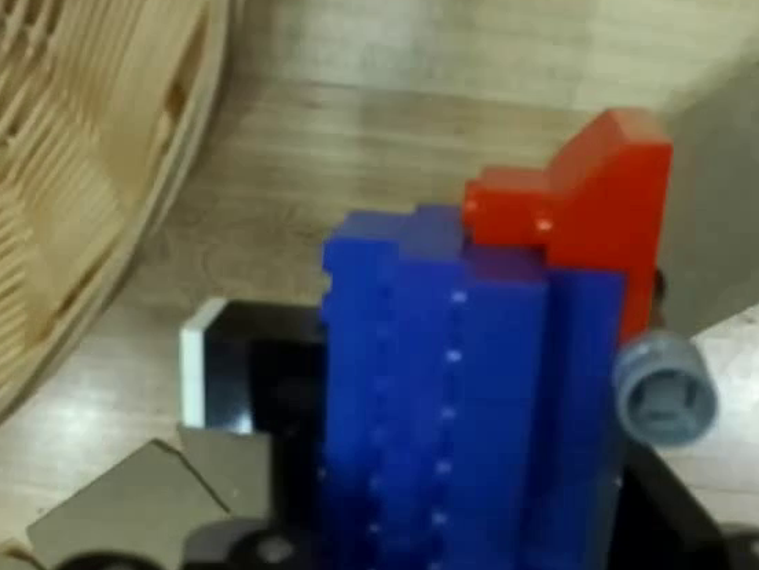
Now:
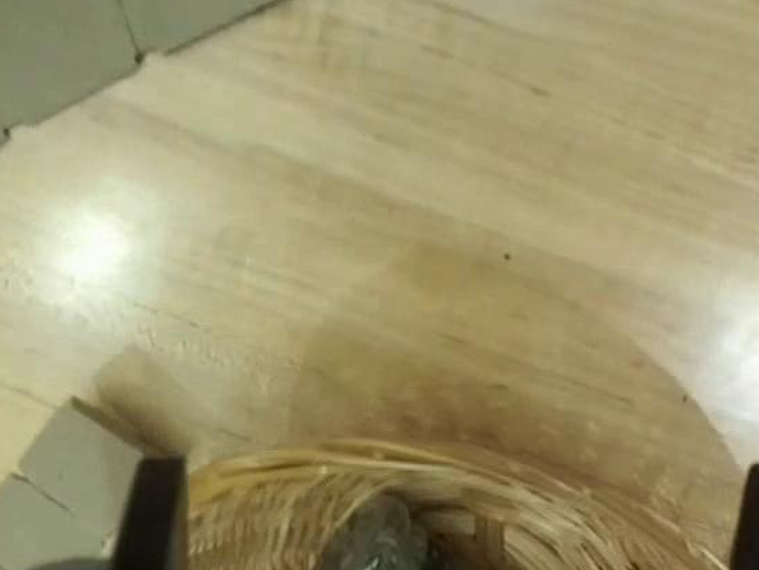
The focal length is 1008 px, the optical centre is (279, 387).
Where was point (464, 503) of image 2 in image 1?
out of view
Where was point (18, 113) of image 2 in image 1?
out of view
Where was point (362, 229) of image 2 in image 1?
out of view
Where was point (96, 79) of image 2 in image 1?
out of view
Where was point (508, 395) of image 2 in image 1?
out of view
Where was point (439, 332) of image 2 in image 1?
out of view
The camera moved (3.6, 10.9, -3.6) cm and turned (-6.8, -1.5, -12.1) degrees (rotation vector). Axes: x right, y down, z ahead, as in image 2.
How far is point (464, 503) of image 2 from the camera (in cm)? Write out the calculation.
In image 1: out of view, so can't triangulate
Depth: about 32.8 cm
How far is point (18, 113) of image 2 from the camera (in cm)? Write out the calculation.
In image 1: out of view, so can't triangulate
Depth: about 30.6 cm
